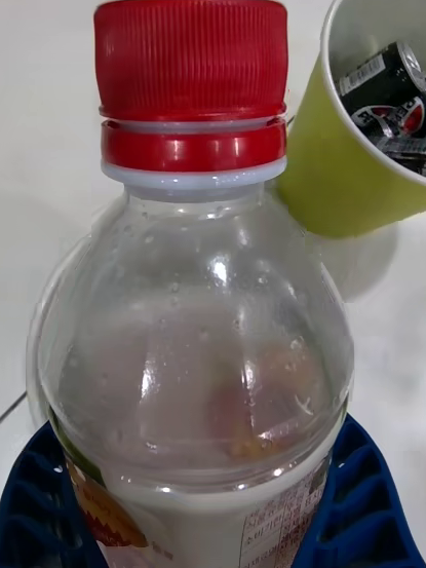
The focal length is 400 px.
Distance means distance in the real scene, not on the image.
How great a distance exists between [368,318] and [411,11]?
326mm

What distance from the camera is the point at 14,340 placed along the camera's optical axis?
0.431 metres

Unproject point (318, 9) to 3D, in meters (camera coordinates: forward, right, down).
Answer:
(0.544, 0.146, -0.379)

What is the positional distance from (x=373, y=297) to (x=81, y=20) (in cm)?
51.2

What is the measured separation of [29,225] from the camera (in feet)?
1.493

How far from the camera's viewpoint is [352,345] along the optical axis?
19.67 inches

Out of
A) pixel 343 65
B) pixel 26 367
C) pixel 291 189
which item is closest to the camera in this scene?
pixel 343 65

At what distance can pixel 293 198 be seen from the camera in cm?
47.8

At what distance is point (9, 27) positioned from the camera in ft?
1.586

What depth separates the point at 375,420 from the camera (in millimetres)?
492

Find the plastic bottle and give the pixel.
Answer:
(193, 332)

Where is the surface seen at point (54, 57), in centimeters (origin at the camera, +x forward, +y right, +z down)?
(48.6, -19.7, -28.3)

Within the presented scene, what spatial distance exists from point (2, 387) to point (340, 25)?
0.466 metres

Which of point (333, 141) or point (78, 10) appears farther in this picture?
point (78, 10)

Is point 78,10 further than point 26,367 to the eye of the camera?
Yes

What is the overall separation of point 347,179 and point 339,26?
4.80 inches

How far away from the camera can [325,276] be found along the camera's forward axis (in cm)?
50.8

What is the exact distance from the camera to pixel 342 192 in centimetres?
36.8
